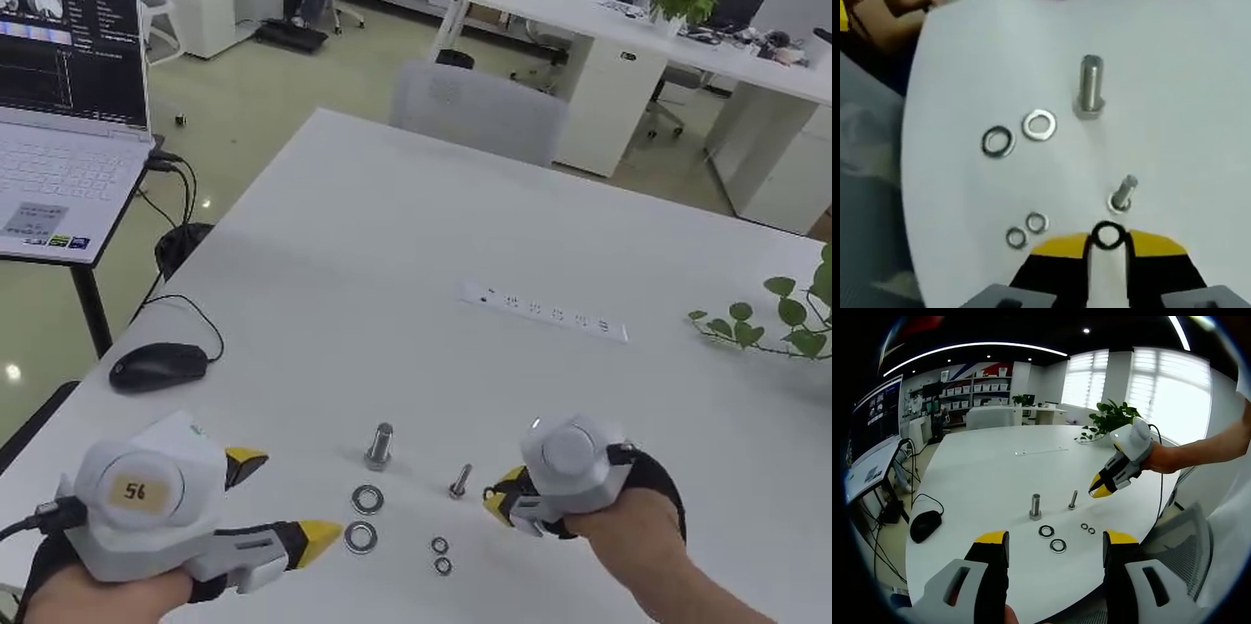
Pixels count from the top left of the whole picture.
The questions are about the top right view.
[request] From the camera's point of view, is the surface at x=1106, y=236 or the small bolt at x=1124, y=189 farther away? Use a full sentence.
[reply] Of the small bolt at x=1124, y=189 and the surface at x=1106, y=236, the more distant from the viewpoint is the surface at x=1106, y=236.
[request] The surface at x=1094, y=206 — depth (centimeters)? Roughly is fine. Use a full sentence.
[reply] The camera is separated from the surface at x=1094, y=206 by 20 cm.
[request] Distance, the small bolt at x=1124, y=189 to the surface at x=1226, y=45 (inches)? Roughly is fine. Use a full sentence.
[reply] The 3D distance between the small bolt at x=1124, y=189 and the surface at x=1226, y=45 comes to 13 in.
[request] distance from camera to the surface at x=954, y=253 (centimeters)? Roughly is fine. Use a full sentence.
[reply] The surface at x=954, y=253 has a depth from the camera of 19 cm.
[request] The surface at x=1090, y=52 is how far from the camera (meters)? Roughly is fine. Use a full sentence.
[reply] The distance from the camera to the surface at x=1090, y=52 is 0.28 m.
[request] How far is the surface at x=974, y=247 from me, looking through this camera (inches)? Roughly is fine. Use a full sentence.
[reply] The camera sees the surface at x=974, y=247 at a depth of 8 in.
